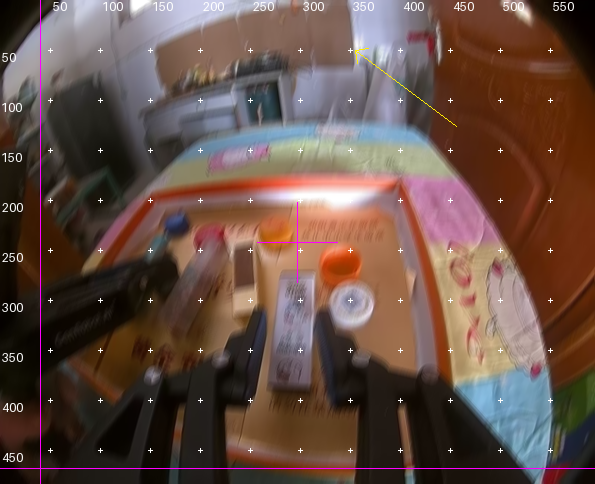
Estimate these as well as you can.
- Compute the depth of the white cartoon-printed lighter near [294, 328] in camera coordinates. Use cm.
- Its depth is about 13.4 centimeters.
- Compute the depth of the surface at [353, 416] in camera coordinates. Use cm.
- Approximately 10.5 centimeters.
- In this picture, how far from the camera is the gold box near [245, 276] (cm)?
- Depth: 15.4 centimeters.
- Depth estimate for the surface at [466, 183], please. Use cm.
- 54.4 centimeters.
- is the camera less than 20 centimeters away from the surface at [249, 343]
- Yes.
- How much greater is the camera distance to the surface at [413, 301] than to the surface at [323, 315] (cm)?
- My estimate is 3.7 centimeters.
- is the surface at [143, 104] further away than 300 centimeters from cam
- No.
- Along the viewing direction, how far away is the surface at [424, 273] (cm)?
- The camera is 14.0 centimeters from the surface at [424, 273].
